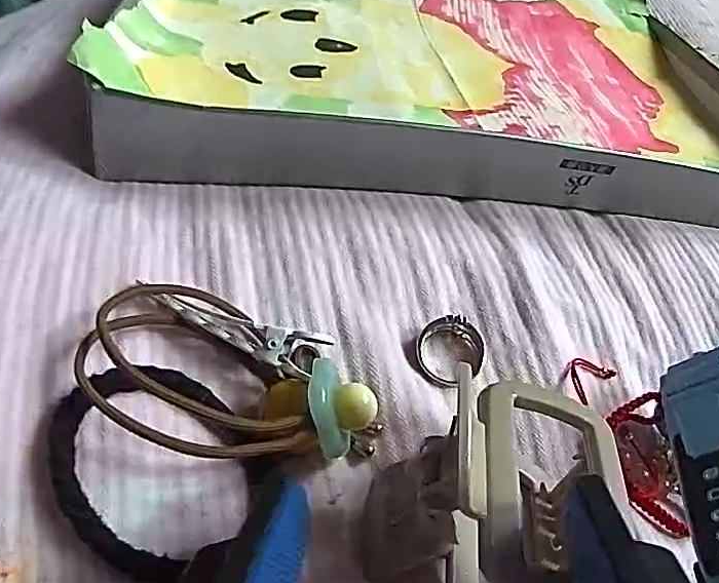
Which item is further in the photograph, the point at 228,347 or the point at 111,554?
the point at 228,347

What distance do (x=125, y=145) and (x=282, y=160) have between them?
0.055 m

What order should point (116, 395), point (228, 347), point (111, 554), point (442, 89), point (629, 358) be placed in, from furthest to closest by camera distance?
point (442, 89)
point (629, 358)
point (228, 347)
point (116, 395)
point (111, 554)

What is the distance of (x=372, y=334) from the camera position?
179mm

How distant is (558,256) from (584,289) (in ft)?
0.059

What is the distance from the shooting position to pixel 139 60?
251 mm

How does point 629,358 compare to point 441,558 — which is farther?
point 629,358

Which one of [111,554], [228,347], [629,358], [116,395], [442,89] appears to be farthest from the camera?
[442,89]

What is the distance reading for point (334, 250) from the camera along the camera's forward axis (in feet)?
0.654

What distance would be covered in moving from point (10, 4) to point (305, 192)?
1.107 m

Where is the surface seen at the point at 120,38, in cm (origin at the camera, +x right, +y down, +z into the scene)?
(-10.4, -10.8, 24.3)

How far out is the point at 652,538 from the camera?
0.149m

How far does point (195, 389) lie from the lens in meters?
0.147

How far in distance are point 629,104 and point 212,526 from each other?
33.6 cm

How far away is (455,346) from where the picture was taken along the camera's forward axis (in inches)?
7.25

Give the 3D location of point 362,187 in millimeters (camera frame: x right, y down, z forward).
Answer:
(1, -37, 225)

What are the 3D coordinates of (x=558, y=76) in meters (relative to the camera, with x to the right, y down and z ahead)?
(0.117, -0.132, 0.354)

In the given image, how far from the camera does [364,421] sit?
14.6 cm

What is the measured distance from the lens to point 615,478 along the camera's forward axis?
13.3cm

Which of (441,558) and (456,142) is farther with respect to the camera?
(456,142)

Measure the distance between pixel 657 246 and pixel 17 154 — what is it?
9.72 inches

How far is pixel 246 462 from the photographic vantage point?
0.466 ft

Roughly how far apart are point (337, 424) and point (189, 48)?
22.5 centimetres
